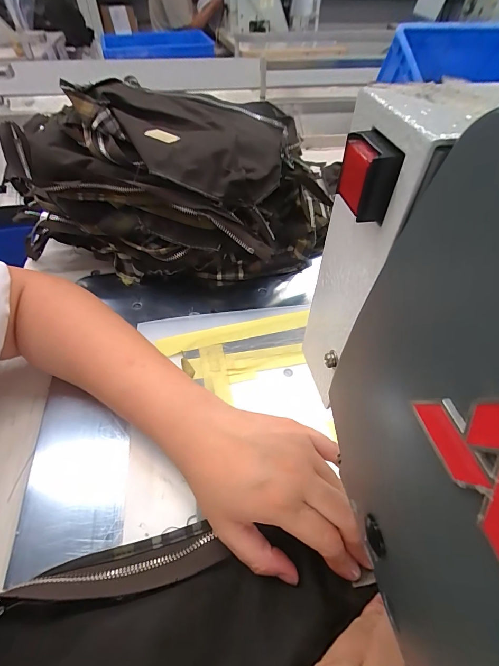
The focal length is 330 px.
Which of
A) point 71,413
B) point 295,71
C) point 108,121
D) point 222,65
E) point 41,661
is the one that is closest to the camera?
point 41,661

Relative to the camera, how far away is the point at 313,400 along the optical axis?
0.316 meters

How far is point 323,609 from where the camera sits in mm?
200

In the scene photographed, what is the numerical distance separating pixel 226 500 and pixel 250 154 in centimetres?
32.1

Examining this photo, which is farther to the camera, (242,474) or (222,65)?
(222,65)

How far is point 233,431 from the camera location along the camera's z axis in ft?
0.739

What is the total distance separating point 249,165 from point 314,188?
0.093m

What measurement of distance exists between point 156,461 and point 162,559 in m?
0.068

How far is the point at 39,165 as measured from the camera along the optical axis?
1.161 ft

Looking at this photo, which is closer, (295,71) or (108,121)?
(108,121)

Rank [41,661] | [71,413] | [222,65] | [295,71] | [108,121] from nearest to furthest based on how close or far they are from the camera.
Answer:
[41,661]
[71,413]
[108,121]
[295,71]
[222,65]

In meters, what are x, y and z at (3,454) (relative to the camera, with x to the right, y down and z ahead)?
(-0.206, 0.102, 0.278)

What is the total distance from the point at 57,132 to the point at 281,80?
90.2cm

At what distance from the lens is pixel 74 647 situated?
19.2 cm

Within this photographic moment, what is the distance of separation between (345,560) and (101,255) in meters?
0.413

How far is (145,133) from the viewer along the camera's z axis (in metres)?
0.345

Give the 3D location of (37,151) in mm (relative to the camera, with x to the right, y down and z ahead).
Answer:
(-226, -193, 354)

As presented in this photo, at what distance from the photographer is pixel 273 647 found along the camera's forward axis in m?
0.189

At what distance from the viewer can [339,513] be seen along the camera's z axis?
0.649ft

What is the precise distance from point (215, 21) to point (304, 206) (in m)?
2.214

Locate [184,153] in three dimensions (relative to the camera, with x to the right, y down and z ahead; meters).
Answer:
(-0.065, -0.179, 0.330)

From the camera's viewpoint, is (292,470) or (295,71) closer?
(292,470)

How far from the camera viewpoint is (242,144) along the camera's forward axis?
0.350 m
